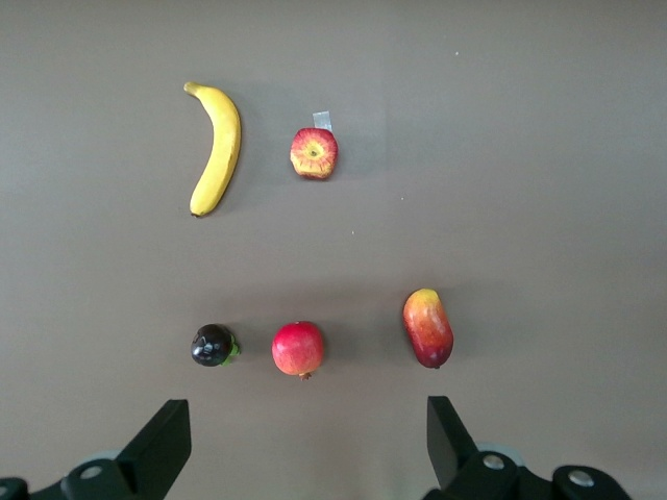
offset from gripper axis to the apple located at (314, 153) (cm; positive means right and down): -2, -16
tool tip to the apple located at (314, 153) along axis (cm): 39
